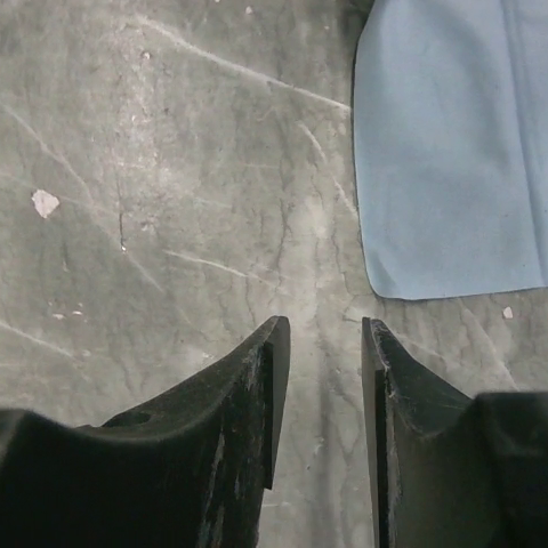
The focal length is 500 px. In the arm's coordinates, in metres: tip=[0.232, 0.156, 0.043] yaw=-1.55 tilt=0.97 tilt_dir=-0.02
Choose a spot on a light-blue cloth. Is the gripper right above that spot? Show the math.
Light-blue cloth: at (521, 164)
Going straight down, the gripper lands at: (322, 331)
Error right in the image ≈ 0.078 m
Error up in the image ≈ 0.065 m
Image right, in the arm's axes = (cos(yaw), sin(yaw)) = (cos(-1.55), sin(-1.55)) = (0.021, -1.000)
Image up, in the arm's axes = (-sin(yaw), cos(yaw)) = (1.000, 0.021)
Move = error right * image right + error up * image up = 0.078 * (0.021, -1.000) + 0.065 * (1.000, 0.021) = (0.067, -0.077) m
Target = tip + move = (0.232, 0.156) + (0.067, -0.077) = (0.299, 0.079) m
Length of the move = sqrt(0.067^2 + (-0.077)^2) = 0.102 m
Lined up (within 0.02 m)? 0.102 >= 0.02, so no
